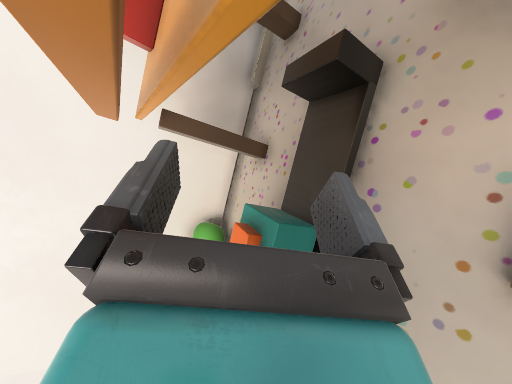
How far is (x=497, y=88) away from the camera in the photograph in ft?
0.474

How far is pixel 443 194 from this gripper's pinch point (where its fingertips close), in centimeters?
15.5

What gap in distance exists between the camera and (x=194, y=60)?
8.2 cm

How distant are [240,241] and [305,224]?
79 millimetres

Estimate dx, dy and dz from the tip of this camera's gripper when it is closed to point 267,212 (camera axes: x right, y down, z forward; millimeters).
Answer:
(16, 34, 120)

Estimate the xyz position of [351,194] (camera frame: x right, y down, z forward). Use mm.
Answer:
(53, 1, 111)

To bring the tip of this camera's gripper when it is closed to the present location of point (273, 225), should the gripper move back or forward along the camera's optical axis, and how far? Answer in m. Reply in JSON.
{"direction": "forward", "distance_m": 0.082}

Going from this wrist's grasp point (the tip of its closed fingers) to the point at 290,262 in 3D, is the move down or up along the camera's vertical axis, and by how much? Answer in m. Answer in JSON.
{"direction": "down", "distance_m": 0.032}

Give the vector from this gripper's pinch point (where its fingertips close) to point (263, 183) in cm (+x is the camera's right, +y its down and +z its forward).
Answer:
(1.7, -1.0, 28.3)

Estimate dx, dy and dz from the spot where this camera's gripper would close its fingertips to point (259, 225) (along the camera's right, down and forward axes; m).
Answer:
(0.006, 0.048, 0.107)

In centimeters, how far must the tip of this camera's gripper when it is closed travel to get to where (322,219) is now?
5.1

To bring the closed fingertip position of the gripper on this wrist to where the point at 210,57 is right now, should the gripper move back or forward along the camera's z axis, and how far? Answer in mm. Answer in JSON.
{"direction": "back", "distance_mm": 54}

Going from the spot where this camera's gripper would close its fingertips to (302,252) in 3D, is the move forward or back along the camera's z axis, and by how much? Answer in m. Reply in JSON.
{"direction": "back", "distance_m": 0.061}

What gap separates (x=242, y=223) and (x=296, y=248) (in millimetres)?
76

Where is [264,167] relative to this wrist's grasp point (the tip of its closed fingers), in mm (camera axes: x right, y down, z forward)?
(20, -44, 292)

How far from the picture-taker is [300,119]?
0.344 meters

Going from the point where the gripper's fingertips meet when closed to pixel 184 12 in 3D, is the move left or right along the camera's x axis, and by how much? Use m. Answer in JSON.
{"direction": "left", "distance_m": 0.031}

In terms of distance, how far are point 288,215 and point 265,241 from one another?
6.4 cm

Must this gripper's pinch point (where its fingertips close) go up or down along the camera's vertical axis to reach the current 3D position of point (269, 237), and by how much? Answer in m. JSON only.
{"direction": "down", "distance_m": 0.057}

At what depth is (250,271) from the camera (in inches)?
2.43
